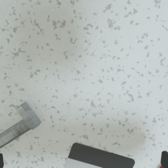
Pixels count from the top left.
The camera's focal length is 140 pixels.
### How far ahead, along the approach direction, is the hex key from the gripper fingers? I need it in inches. Return JSON.
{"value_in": 0.5}

### vertical distance from gripper axis to the hex key (tool frame)? I need it in inches. Return JSON. Positive means down.
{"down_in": -0.7}

### What side-to-side motion aligns the claw with the hex key? I need it in inches. Return JSON. Positive means right.
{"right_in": -1.7}

